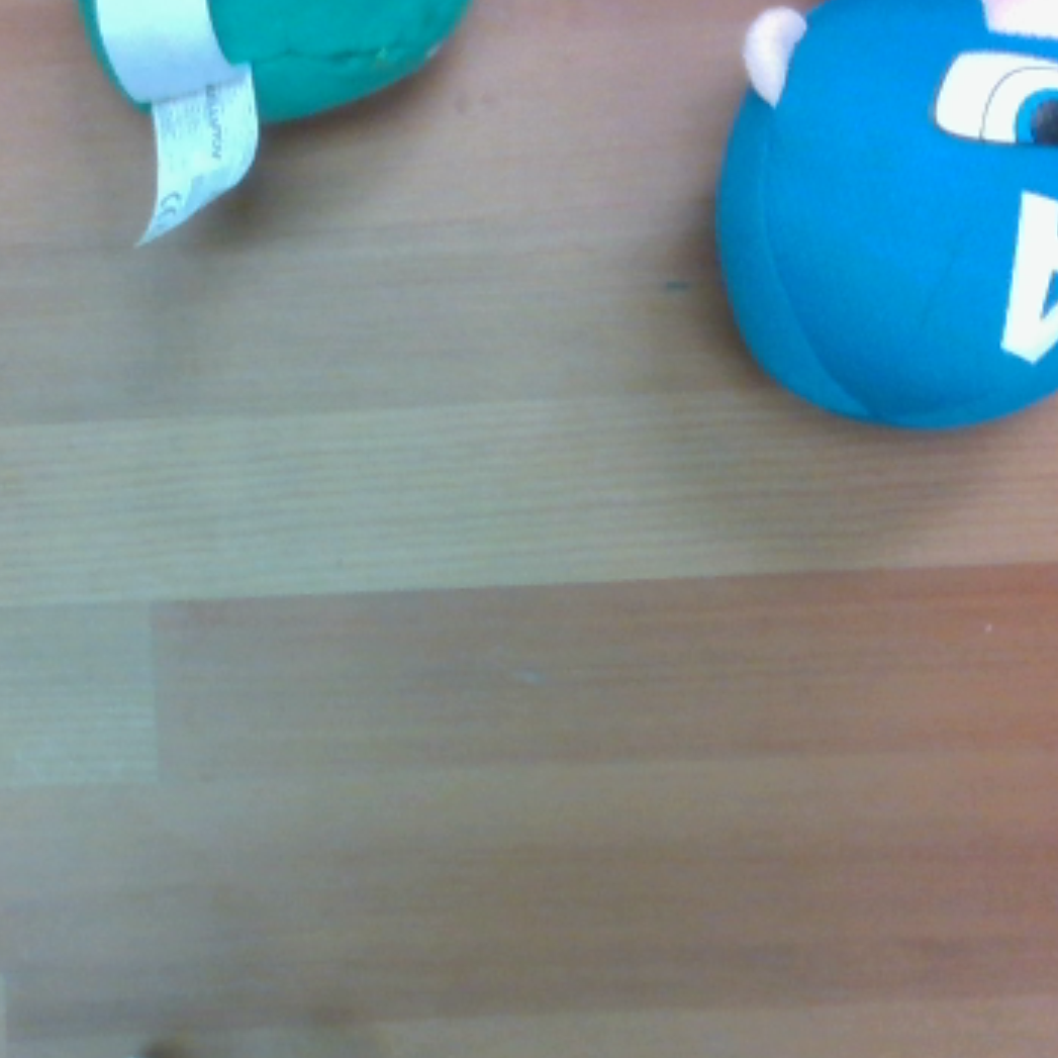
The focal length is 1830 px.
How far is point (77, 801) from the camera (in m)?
0.431
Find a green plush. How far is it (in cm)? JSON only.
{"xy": [331, 10], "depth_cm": 41.1}
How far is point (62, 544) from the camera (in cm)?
43.5
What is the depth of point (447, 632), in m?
0.429
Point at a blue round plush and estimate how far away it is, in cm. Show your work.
Position in the image: (877, 228)
Opposite edges: (831, 408), (1032, 37)
Span in the image = sqrt((1032 - 831)^2 + (408 - 37)^2) = 422 px
Actual span ≈ 8.2 cm
Depth = focal length * actual span / span in the image = 1830 * 8.2 / 422 = 35.6 cm
